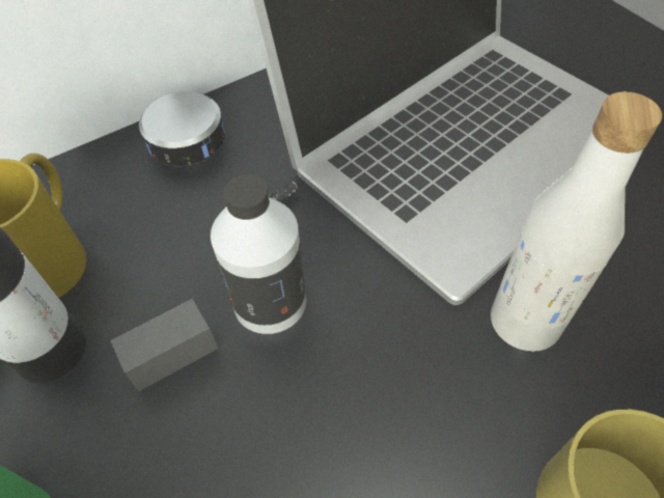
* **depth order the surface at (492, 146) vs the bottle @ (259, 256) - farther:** the surface at (492, 146)
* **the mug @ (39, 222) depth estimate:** 46.8 centimetres
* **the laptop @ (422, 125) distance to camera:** 62.3 centimetres
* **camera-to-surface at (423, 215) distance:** 55.4 centimetres
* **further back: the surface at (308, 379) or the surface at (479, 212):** the surface at (479, 212)
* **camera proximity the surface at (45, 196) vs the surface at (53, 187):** the surface at (45, 196)
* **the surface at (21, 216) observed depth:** 44.8 centimetres
